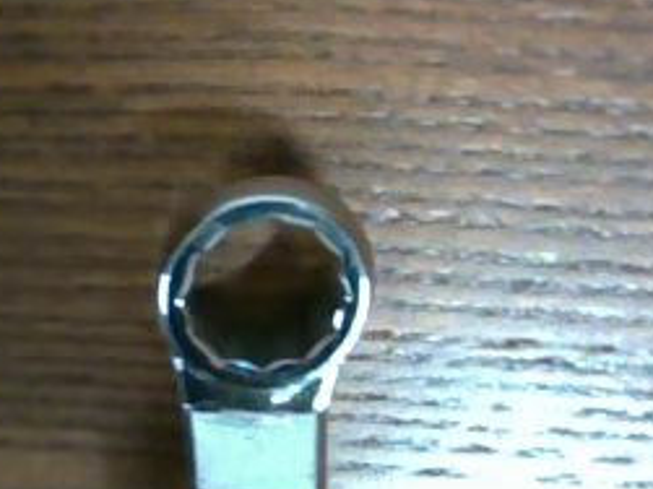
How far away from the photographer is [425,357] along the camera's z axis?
8.8 centimetres

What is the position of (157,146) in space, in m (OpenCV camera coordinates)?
(-0.016, -0.009, 0.077)

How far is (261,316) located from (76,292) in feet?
0.059

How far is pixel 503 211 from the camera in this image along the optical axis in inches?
3.32

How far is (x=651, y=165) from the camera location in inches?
3.37

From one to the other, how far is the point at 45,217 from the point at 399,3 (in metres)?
0.037

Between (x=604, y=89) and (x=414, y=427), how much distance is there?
3.7 cm

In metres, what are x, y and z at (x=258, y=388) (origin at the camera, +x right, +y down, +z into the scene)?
(-0.006, 0.013, 0.076)

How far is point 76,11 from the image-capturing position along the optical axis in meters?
0.072

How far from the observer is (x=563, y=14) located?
0.262 ft

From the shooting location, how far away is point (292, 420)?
7.7 centimetres

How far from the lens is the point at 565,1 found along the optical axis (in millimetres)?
80

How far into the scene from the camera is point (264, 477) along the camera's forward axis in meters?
0.077

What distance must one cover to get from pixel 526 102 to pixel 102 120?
0.126 feet

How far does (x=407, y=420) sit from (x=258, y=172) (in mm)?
31

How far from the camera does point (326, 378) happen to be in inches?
3.03

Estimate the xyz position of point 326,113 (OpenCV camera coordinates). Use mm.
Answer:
(0, -12, 79)
